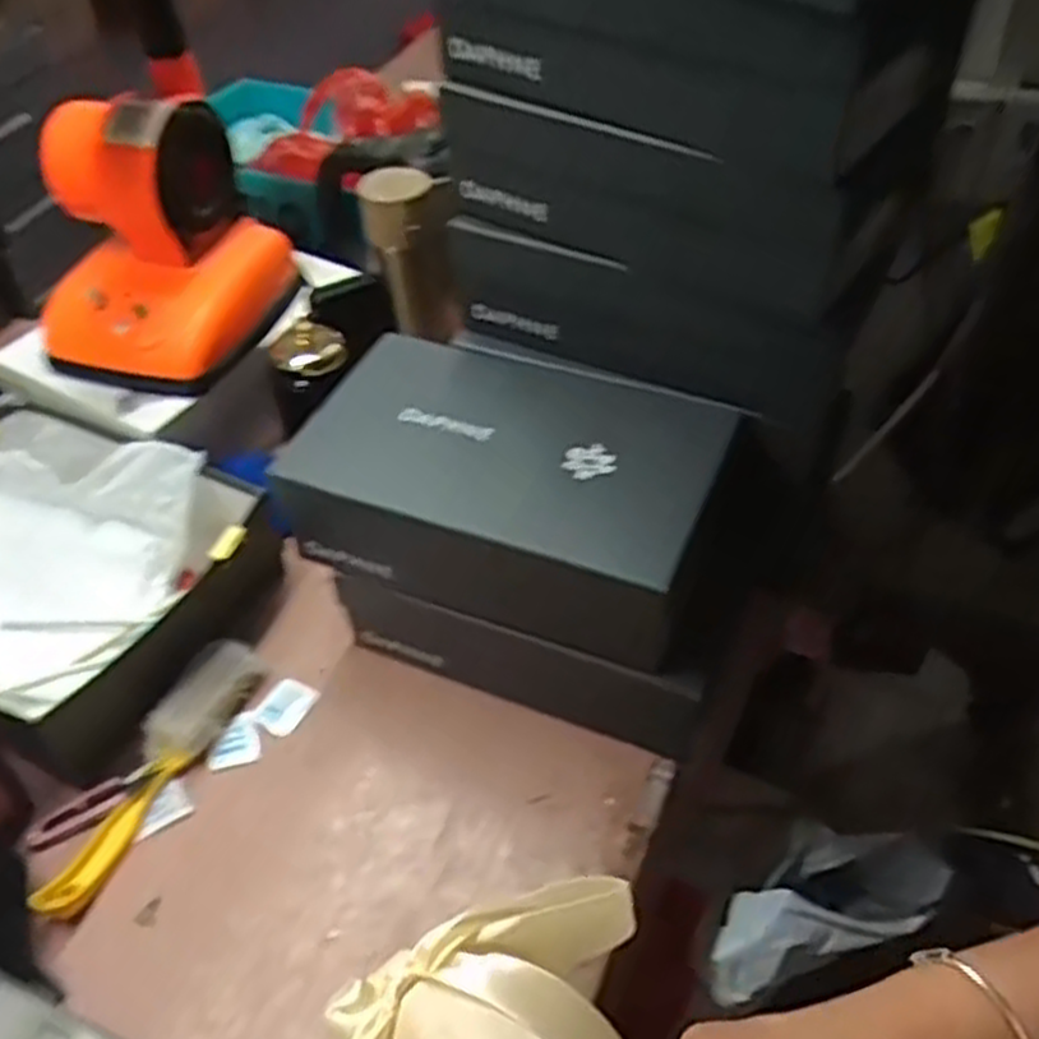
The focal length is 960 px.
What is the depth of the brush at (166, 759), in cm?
71.7
